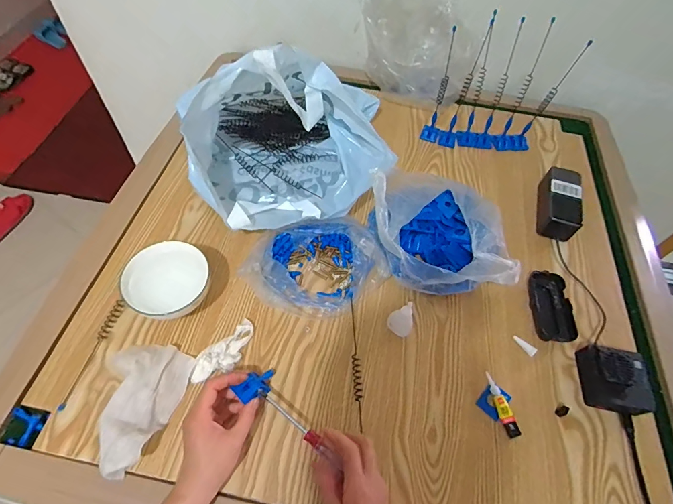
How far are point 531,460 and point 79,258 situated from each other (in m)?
0.701

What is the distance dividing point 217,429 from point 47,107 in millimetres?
2373

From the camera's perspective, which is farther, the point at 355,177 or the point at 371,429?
the point at 355,177

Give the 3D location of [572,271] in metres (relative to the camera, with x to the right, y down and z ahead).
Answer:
(0.388, 0.031, 0.617)

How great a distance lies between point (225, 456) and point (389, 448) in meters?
0.195

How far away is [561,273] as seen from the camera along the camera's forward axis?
60.4 cm

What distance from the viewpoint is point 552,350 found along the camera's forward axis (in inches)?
21.29

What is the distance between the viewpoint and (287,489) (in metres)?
0.436

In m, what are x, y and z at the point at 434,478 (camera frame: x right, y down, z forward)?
(0.117, 0.271, 0.450)

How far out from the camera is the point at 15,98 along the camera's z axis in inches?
79.36

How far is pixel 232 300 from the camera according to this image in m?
0.557

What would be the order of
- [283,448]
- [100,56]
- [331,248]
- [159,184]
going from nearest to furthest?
[283,448] → [331,248] → [159,184] → [100,56]

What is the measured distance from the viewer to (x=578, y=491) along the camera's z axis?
1.486 ft

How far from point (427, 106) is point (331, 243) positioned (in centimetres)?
42.0

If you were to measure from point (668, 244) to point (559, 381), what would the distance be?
1096 mm

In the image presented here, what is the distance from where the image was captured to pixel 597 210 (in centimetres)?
70.5

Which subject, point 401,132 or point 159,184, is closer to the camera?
point 159,184

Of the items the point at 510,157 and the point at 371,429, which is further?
the point at 510,157

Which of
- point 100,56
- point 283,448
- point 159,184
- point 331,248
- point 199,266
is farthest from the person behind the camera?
point 100,56

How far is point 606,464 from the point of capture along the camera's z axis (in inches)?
18.29

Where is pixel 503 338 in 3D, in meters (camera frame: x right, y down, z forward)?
(0.243, 0.127, 0.548)

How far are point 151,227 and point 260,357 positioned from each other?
293 mm

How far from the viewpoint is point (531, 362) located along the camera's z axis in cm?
52.9
